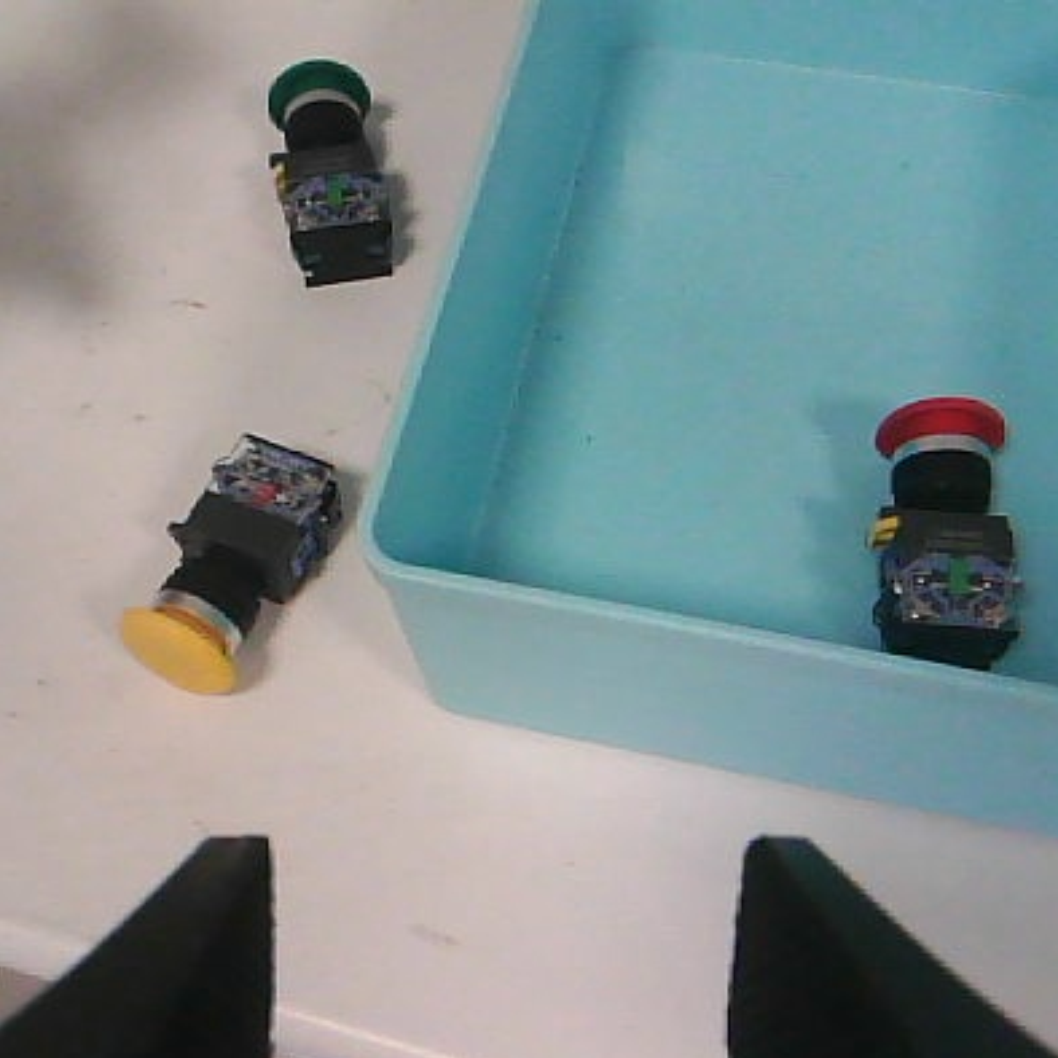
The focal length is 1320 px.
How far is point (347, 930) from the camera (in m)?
0.380
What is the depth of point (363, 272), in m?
0.488
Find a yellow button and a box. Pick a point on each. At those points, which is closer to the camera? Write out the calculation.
Yellow button: pixel (173, 643), depth: about 39.2 cm
Box: pixel (763, 226), depth: about 49.1 cm
Depths: 39.2 < 49.1
Closer: yellow button
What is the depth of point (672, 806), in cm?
39.8
